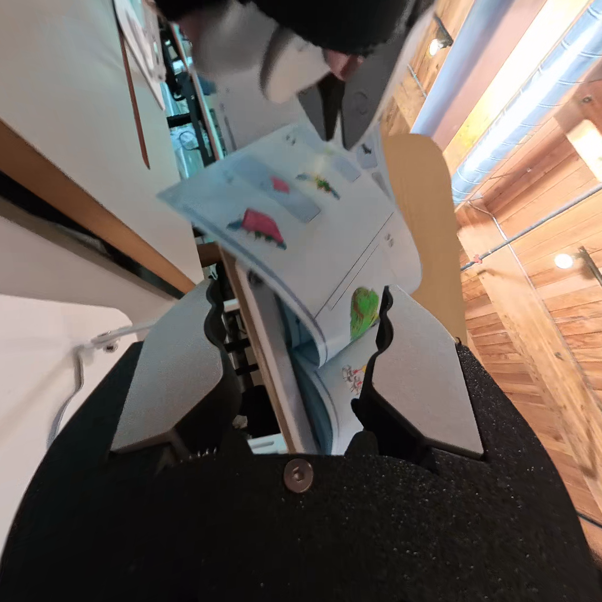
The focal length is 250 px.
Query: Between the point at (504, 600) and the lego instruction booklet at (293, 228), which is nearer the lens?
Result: the point at (504, 600)
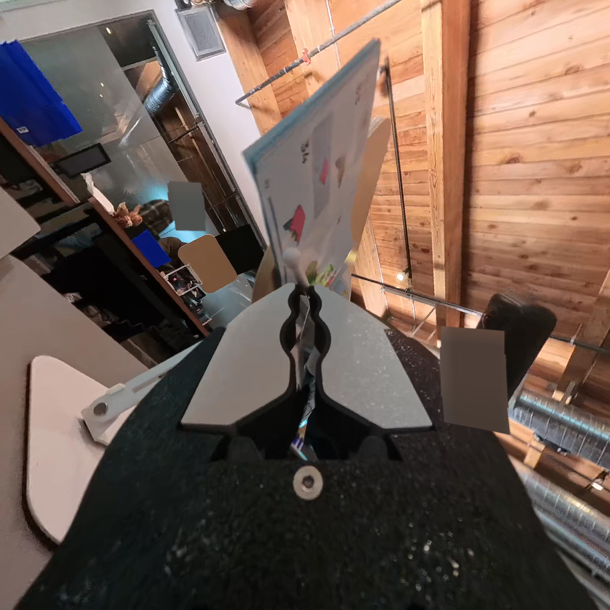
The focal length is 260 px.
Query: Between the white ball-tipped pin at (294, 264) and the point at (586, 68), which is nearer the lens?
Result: the white ball-tipped pin at (294, 264)
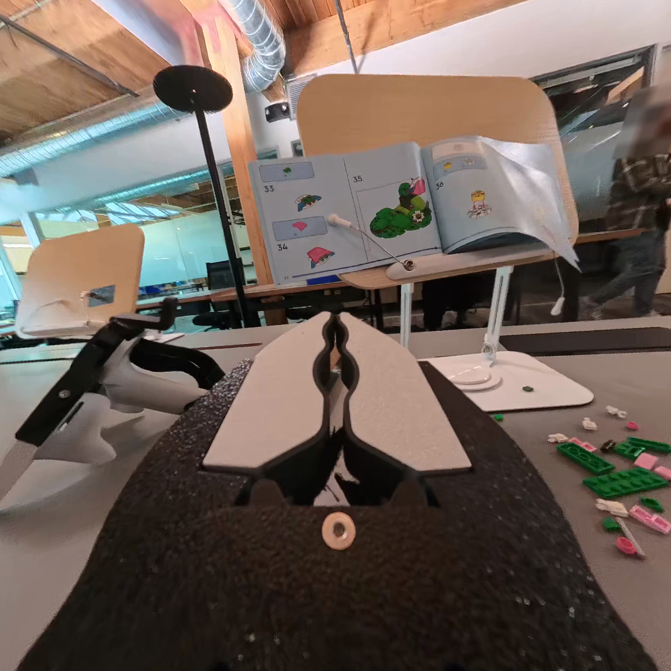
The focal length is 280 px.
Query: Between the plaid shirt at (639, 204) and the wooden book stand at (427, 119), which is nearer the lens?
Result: the wooden book stand
